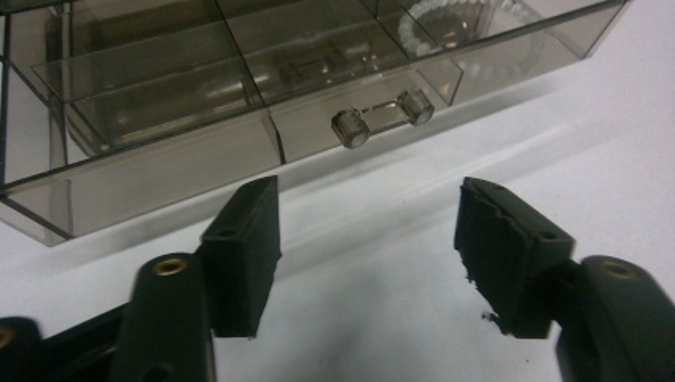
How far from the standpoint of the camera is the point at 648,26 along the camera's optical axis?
0.227m

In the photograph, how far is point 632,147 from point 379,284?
146mm

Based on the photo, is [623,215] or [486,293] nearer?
[486,293]

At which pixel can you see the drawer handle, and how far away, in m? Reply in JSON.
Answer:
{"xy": [382, 118], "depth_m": 0.118}

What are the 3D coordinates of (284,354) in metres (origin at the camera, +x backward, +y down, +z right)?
(-0.121, 0.057, -0.019)

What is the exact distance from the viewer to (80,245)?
0.475 feet

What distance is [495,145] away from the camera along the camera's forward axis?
0.171 metres

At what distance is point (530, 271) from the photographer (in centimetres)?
7.1

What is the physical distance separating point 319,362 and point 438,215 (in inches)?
3.00

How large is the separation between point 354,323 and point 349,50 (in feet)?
0.445

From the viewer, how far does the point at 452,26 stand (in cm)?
19.8

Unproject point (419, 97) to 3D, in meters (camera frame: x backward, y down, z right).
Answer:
(-0.119, -0.032, 0.028)

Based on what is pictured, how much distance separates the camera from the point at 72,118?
0.149 metres

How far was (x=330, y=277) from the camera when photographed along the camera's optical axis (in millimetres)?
135

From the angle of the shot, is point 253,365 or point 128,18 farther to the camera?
point 128,18

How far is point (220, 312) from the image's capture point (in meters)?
0.075

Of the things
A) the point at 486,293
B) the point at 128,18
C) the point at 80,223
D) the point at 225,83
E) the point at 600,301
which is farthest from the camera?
the point at 128,18

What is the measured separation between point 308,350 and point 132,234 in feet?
0.295
